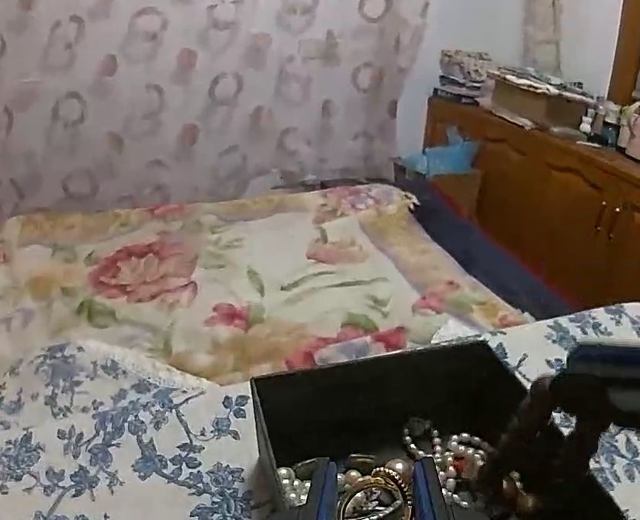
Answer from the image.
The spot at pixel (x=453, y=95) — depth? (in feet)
6.9
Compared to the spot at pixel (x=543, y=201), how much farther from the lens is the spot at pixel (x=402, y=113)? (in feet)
2.0
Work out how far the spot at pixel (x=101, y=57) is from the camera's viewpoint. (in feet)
5.4
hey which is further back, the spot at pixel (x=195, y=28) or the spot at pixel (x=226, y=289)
spot at pixel (x=195, y=28)
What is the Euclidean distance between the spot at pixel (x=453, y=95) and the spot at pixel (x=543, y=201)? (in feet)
2.5
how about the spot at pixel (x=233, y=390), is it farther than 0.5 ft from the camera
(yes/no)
yes
